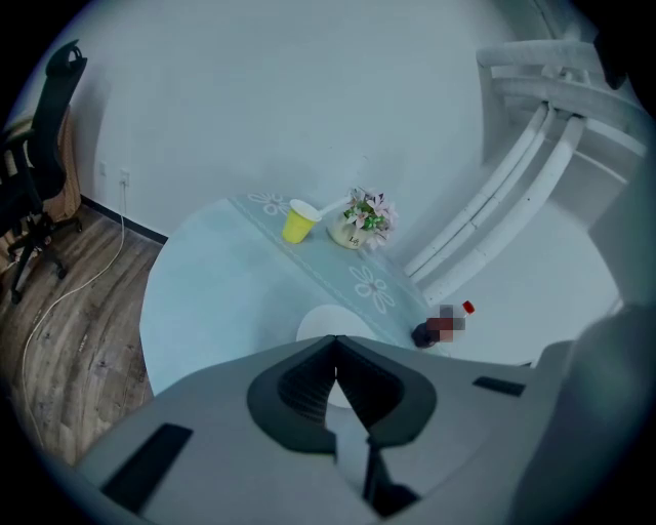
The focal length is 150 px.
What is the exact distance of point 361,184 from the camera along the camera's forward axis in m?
0.72

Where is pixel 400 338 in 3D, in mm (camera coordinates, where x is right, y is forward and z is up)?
(157, 309, -174)

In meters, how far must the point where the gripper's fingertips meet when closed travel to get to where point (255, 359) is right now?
0.06

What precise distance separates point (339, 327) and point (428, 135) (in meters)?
0.95

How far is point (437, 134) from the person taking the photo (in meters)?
0.57

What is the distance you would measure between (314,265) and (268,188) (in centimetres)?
55.2

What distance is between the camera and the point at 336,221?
0.45m

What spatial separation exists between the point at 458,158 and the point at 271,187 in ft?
3.49

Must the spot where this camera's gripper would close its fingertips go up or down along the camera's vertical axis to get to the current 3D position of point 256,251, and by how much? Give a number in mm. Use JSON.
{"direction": "up", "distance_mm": 70}

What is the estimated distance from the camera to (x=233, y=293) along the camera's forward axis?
7.03 inches

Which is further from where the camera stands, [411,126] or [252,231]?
[411,126]

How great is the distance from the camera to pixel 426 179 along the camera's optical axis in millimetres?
734

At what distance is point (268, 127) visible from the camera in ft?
1.63

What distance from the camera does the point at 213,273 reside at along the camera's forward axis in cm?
17.9

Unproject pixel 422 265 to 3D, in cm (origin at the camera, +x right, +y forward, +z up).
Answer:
(44.3, 67.7, -1.7)

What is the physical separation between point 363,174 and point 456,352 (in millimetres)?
968

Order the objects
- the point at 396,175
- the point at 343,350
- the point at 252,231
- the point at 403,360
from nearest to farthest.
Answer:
1. the point at 403,360
2. the point at 343,350
3. the point at 252,231
4. the point at 396,175

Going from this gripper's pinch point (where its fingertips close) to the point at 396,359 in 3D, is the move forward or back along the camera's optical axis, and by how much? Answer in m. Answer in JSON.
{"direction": "back", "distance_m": 0.043}

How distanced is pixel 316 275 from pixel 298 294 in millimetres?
69

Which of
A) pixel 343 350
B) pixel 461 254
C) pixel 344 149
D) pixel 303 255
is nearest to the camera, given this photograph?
pixel 343 350

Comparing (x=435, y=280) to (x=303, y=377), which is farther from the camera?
(x=435, y=280)

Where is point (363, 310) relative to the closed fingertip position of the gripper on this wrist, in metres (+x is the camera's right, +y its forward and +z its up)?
(0.061, 0.201, -0.048)

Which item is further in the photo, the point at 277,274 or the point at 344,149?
the point at 344,149

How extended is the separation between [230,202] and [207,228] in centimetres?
11.4

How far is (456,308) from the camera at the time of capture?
0.29 meters

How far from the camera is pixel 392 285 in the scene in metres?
0.48

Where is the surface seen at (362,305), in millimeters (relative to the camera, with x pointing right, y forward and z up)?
(69, 320, -93)
